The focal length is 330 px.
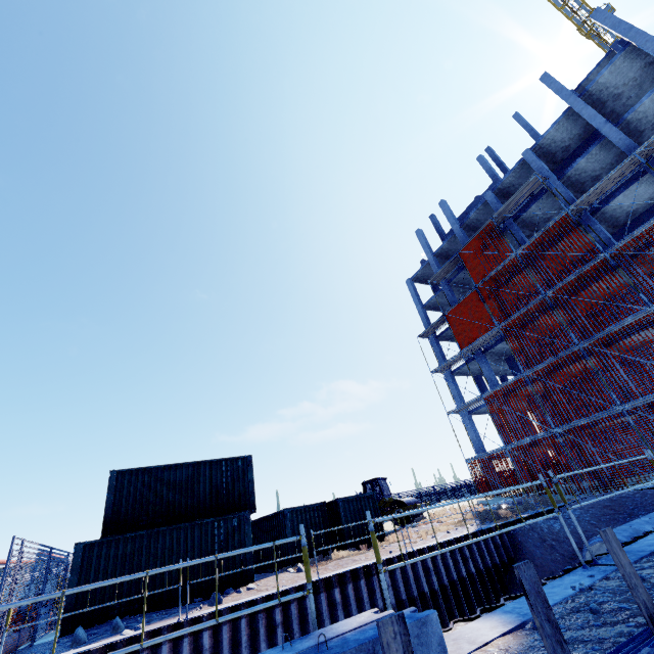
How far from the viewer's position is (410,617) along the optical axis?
295 centimetres

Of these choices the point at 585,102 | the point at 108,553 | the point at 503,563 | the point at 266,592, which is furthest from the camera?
the point at 585,102

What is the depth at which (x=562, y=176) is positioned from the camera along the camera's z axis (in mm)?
24047

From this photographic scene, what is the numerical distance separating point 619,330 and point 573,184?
12833 millimetres

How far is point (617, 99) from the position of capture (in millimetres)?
24031

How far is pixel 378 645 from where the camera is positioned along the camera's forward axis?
2.64m

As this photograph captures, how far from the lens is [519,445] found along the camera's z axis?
23.1m

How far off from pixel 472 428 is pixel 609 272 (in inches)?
570

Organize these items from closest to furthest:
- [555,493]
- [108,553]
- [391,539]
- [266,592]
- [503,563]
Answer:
[266,592] < [108,553] < [503,563] < [391,539] < [555,493]

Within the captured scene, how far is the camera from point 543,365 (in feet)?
73.6

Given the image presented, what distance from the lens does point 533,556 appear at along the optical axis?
1363 cm

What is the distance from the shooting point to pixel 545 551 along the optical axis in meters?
13.7

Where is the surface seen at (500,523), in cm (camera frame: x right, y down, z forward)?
(792, 900, 1496)

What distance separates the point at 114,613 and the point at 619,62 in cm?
3956

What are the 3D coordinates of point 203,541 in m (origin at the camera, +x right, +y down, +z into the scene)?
(-4.84, 8.42, 12.86)

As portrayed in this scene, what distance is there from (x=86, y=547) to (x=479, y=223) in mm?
36048

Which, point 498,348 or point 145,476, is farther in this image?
point 498,348

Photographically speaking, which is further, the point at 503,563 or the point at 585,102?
the point at 585,102

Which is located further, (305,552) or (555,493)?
(555,493)

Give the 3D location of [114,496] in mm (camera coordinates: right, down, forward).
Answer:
(-8860, 7067, 13664)

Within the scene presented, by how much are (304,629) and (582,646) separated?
9752 millimetres

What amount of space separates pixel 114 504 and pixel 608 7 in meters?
66.5

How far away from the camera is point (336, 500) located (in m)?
17.7
